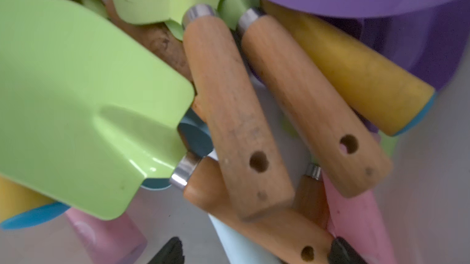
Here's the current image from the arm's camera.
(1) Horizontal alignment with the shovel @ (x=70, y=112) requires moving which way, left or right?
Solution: left
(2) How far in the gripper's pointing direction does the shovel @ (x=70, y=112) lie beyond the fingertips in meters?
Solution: 0.017m
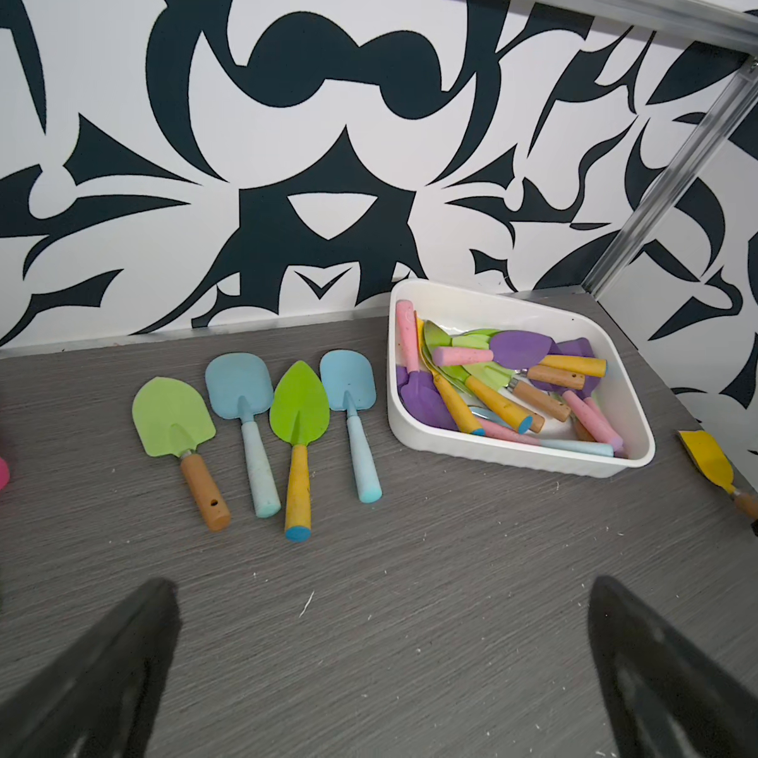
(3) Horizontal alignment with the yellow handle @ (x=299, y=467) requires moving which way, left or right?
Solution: left
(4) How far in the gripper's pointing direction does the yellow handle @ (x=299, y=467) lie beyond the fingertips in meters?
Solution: 0.303m
